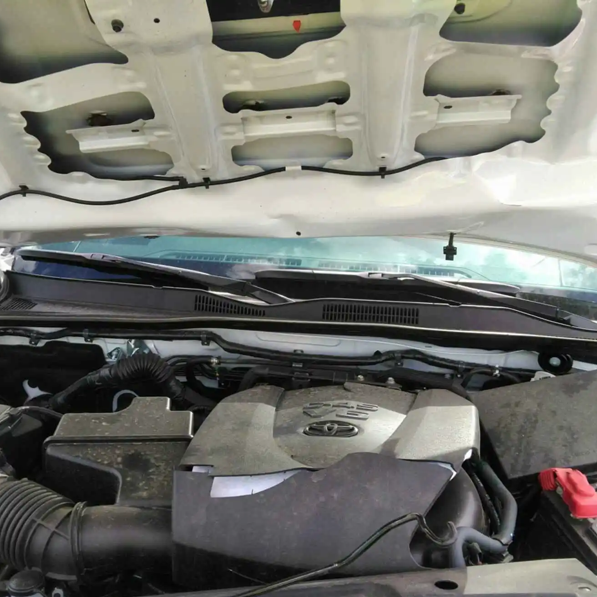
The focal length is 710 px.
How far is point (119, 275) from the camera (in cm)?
159.1
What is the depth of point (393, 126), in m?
1.170
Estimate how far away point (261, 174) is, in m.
1.299
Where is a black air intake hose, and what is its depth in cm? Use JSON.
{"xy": [48, 527], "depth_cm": 101.1}
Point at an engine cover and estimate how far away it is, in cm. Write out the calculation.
Location: (319, 480)
Opposite edges: (172, 516), (479, 437)
Size in pixels = sqrt((479 - 172)**2 + (516 - 437)**2) = 317 px
Actual size ~ 43.5 cm
Distance = focal length * actual size / size in pixels = 710 * 43.5 / 317 = 97.4 cm
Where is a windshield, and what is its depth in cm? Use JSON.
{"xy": [379, 258], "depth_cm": 152.6}
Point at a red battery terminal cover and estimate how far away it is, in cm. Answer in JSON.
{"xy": [574, 492], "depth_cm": 99.3}
